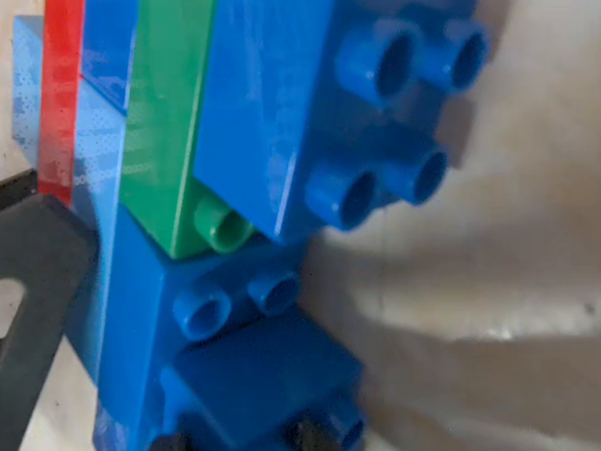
### Find out if the small dark blue brick near x=254, y=386 is farther than 2 inches from the camera
(yes/no)
Yes

### Am I right that point x=324, y=63 is closer to the camera than point x=83, y=202, or not? (yes/no)
Yes

### how far away is point x=49, y=302 from the camera in this shot
I need it in inches.
About 4 inches

### Distance from point x=184, y=37 to the small dark blue brick near x=254, y=386 in inches?
About 2 inches

